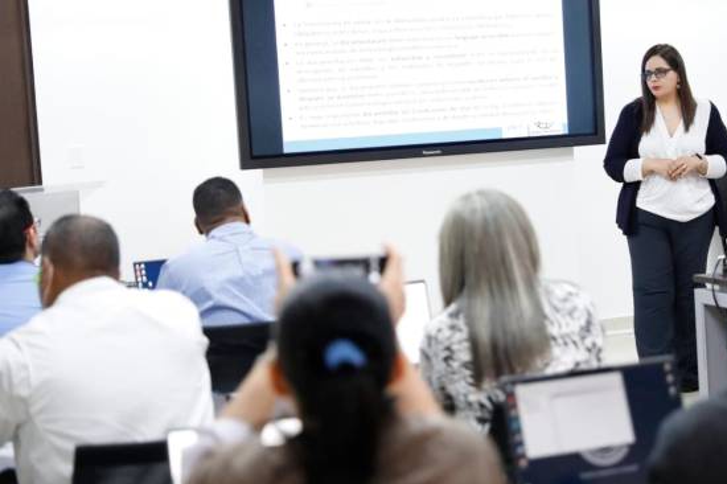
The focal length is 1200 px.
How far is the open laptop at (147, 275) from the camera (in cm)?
489.5
